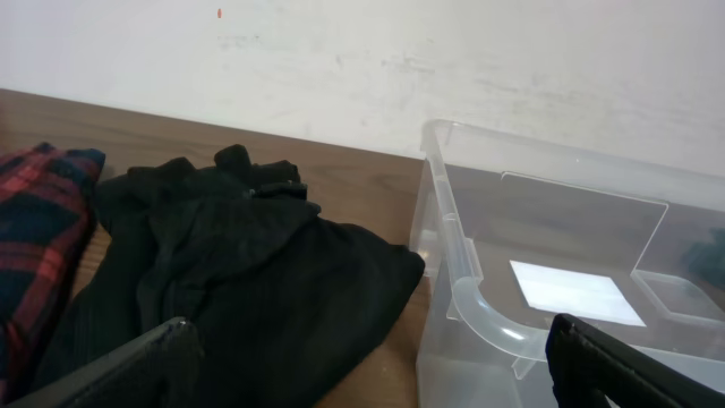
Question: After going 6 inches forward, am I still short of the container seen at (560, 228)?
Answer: Yes.

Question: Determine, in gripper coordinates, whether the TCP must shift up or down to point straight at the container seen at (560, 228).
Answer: Shift down.

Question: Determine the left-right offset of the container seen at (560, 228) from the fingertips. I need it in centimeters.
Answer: Something like 22.7 centimeters to the right.

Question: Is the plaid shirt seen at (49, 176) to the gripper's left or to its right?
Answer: My answer: left.

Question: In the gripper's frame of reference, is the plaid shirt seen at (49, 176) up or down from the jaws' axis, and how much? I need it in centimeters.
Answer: Shift 4.6 centimeters down.

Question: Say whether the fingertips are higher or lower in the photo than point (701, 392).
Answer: In the photo, the fingertips appear higher than point (701, 392).

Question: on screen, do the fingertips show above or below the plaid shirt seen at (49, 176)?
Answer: In the picture, the fingertips are below the plaid shirt seen at (49, 176).

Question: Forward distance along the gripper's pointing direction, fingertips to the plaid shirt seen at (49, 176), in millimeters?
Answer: Looks like 228 millimeters.

